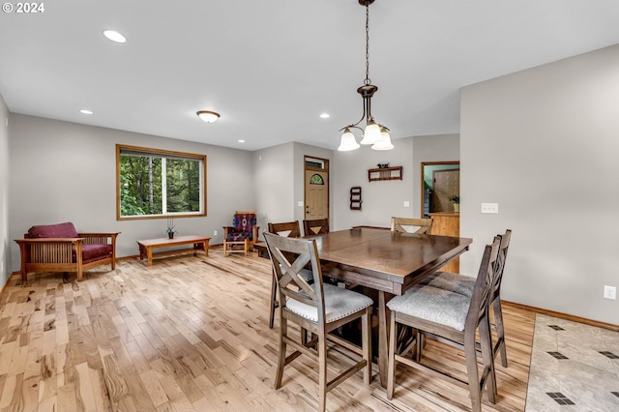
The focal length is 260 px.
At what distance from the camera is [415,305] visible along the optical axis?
1.49 metres

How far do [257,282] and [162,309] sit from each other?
4.00ft

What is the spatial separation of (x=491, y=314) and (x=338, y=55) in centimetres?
292

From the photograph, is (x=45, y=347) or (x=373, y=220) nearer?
(x=45, y=347)

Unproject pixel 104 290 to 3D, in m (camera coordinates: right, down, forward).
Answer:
(-2.62, 1.08, 3.39)

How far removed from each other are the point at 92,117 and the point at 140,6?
330cm

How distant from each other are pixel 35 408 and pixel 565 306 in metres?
4.12

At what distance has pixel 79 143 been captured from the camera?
4.54 meters

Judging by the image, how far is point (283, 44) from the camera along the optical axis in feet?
7.48

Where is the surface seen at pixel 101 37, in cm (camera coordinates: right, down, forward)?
(-169, -137, 215)

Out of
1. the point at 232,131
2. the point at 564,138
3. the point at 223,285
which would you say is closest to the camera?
the point at 564,138

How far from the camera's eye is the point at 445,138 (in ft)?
17.7

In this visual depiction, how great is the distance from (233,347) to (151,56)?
8.74ft

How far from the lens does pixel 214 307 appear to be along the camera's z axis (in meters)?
2.88

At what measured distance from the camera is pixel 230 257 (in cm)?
526

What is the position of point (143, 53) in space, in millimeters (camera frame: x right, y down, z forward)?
(-1499, -1377, 2395)

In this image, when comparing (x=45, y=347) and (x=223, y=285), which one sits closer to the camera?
(x=45, y=347)

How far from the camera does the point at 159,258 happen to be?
5.02 meters

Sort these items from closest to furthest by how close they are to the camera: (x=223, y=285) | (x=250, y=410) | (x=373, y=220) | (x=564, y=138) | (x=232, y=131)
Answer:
(x=250, y=410), (x=564, y=138), (x=223, y=285), (x=232, y=131), (x=373, y=220)

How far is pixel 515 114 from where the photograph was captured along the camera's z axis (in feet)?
9.00

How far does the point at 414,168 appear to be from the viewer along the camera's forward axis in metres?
5.61

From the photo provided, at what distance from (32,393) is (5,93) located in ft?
12.0
